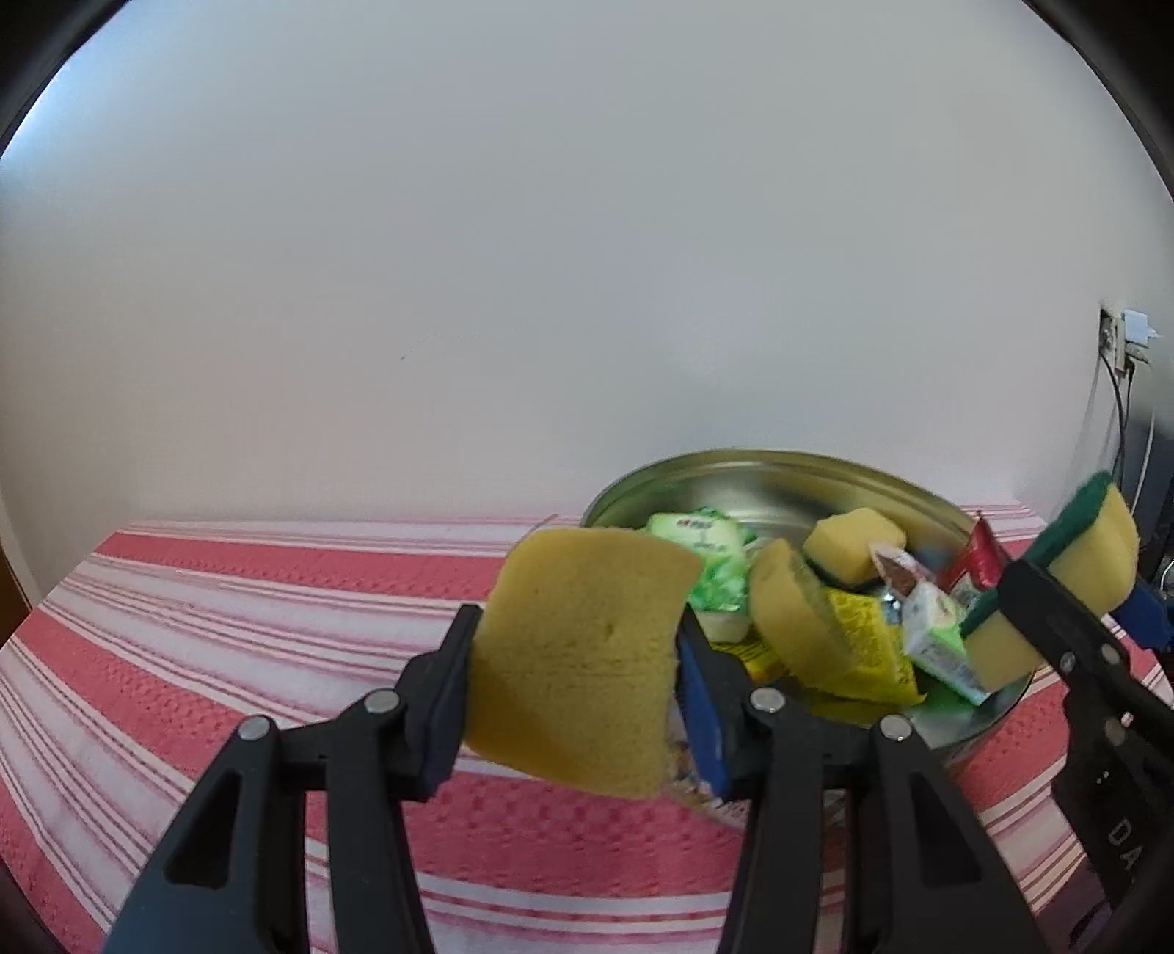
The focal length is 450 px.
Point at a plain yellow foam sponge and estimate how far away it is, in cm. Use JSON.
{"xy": [580, 654], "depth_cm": 9.8}
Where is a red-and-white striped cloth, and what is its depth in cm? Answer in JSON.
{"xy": [221, 602], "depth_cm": 25.3}
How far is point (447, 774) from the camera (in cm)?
7.6
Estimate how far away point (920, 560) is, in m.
0.239
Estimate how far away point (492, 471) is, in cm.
35.3
